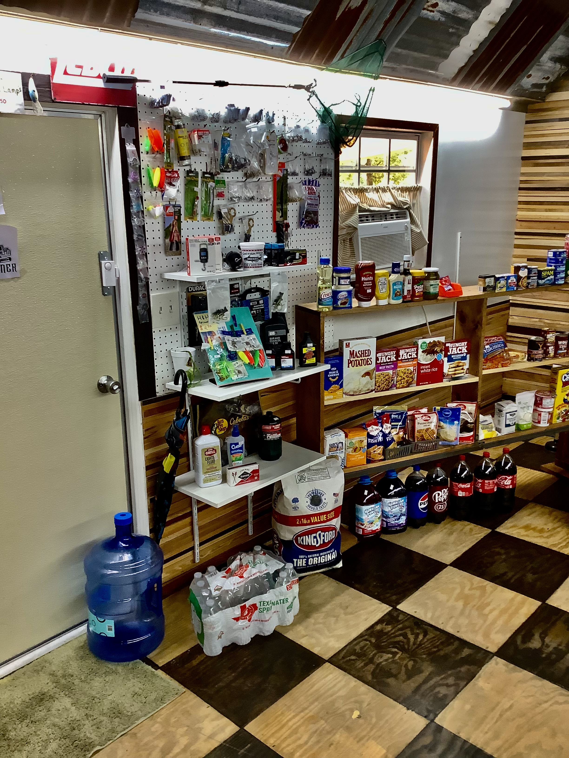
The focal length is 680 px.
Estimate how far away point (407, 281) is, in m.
2.974
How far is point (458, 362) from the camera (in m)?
3.211
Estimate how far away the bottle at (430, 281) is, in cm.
301.6
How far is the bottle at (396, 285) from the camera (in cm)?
290.6
